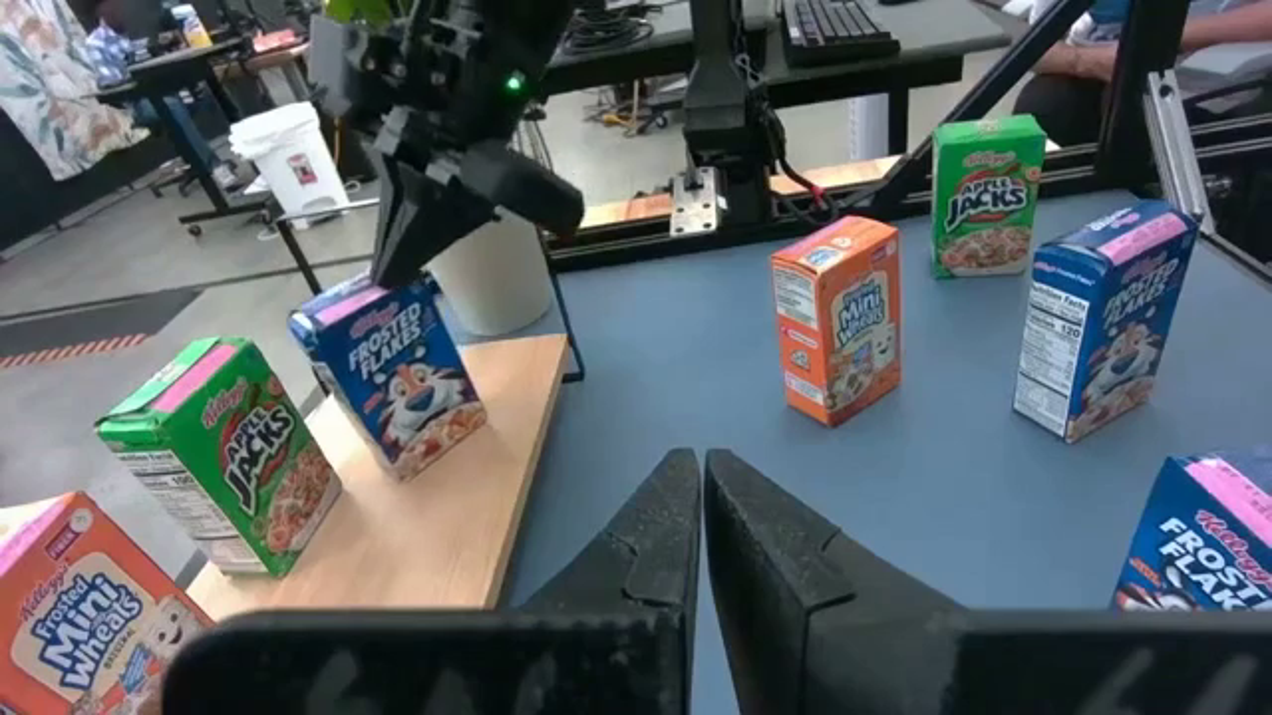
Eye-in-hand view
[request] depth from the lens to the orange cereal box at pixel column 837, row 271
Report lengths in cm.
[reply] 38 centimetres.
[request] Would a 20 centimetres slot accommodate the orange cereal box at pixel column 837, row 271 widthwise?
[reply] Yes.
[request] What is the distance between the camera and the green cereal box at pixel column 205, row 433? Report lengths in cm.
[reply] 32 centimetres.
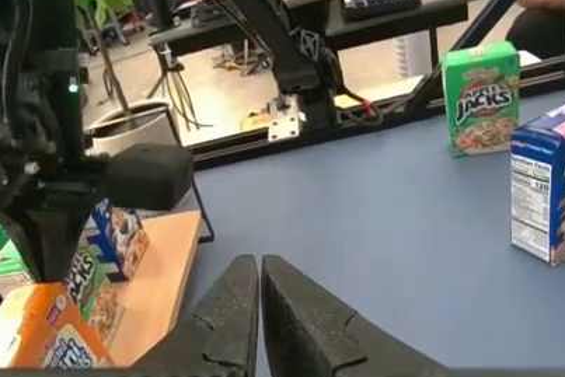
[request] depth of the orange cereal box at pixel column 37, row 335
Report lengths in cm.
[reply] 27 centimetres.
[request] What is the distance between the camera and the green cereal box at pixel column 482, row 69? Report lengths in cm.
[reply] 50 centimetres.
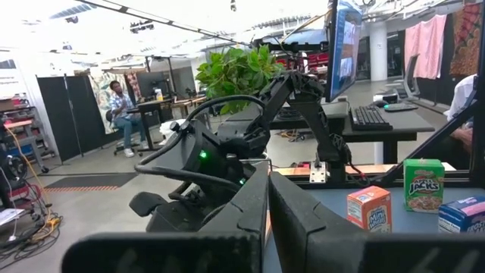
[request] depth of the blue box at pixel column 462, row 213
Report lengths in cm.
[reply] 38 centimetres.
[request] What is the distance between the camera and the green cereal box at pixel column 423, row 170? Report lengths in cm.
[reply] 55 centimetres.
